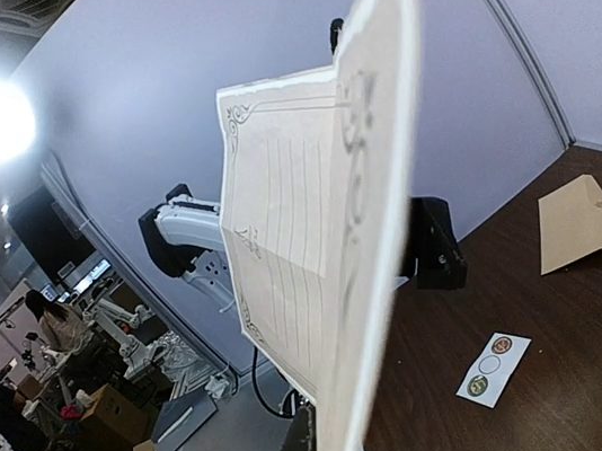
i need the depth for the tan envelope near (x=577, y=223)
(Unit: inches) approximately 20.9in
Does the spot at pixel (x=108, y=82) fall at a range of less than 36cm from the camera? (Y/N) N
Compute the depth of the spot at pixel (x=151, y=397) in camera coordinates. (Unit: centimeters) approximately 302.8cm
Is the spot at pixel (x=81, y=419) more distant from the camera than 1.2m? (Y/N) Y
